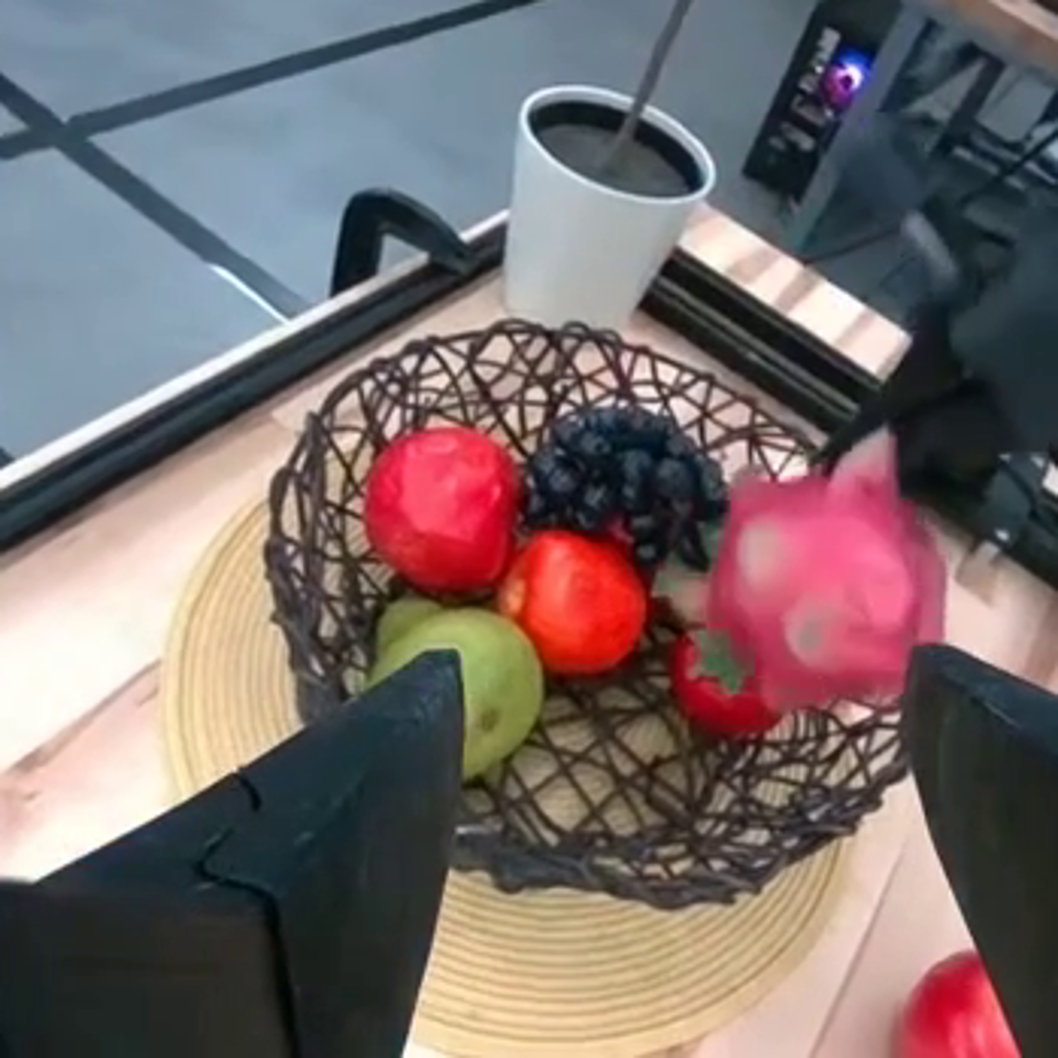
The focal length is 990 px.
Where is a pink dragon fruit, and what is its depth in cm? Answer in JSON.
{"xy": [832, 577], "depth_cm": 34.8}
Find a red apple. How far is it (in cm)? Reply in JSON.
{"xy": [441, 501], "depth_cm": 45.9}
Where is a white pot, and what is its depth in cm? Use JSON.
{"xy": [589, 234], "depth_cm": 62.8}
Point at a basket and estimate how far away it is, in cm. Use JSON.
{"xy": [635, 810], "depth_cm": 48.5}
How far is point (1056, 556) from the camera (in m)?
0.696
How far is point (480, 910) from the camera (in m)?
0.438
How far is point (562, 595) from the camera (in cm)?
47.0
